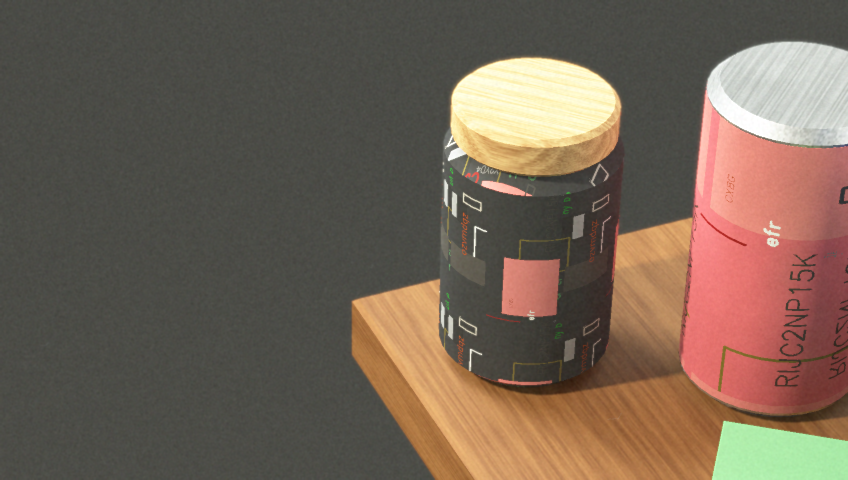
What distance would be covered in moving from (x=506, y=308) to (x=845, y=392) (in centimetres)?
12.8

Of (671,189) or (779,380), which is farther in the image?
(671,189)

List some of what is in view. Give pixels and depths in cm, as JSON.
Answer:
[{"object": "can", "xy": [771, 233], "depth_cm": 72.4}]

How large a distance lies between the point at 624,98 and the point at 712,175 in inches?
58.65

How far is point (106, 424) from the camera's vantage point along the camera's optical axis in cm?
176.7

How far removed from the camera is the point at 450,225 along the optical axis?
75.8cm

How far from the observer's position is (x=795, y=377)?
757 mm

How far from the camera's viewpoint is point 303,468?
67.94 inches

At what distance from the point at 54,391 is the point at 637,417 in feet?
3.62

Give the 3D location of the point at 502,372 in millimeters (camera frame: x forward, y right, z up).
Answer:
(774, 28, -48)

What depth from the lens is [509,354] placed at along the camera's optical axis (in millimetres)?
768

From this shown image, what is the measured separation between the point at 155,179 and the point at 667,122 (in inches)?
20.51

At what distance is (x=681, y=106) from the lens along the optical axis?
2201 mm

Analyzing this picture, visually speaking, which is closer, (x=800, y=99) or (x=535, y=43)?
(x=800, y=99)

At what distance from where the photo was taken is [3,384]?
71.18 inches

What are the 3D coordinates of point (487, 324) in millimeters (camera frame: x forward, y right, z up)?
(764, 23, -30)

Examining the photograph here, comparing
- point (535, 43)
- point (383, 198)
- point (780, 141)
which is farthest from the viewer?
point (535, 43)

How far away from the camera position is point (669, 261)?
0.85 meters
